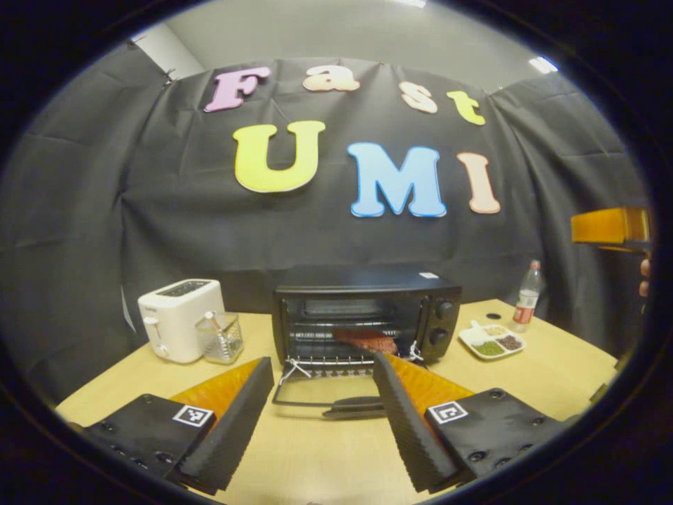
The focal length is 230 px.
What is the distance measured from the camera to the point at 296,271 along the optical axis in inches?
22.14

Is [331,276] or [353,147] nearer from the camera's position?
[331,276]

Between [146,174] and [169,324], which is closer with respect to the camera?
[169,324]

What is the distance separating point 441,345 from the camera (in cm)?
39.7

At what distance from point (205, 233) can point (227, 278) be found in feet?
0.662

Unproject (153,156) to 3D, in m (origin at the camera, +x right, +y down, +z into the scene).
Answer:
(-0.767, -0.483, 0.634)

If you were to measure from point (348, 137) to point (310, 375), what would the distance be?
87.5 cm

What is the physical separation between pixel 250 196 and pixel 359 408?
0.747 metres

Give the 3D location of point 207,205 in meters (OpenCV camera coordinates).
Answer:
(-0.457, -0.194, 0.694)

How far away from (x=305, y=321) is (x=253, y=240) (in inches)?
14.29

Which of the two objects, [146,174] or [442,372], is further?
[146,174]

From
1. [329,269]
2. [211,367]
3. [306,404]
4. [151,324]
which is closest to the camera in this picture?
[306,404]

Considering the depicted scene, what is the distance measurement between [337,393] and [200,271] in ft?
2.171

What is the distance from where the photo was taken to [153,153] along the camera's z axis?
632mm

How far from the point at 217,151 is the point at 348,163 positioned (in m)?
0.506

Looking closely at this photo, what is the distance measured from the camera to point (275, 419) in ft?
0.865

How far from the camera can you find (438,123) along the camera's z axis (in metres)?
0.794

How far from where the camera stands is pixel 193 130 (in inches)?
26.83

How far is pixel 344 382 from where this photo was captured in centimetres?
38.3

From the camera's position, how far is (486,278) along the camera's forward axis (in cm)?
79.5

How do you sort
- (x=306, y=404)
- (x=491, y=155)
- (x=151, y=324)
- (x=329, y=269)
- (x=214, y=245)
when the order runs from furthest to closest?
(x=491, y=155), (x=214, y=245), (x=329, y=269), (x=151, y=324), (x=306, y=404)

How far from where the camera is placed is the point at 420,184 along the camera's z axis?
785mm

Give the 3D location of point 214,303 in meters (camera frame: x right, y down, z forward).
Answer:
(-0.325, 0.156, 0.526)
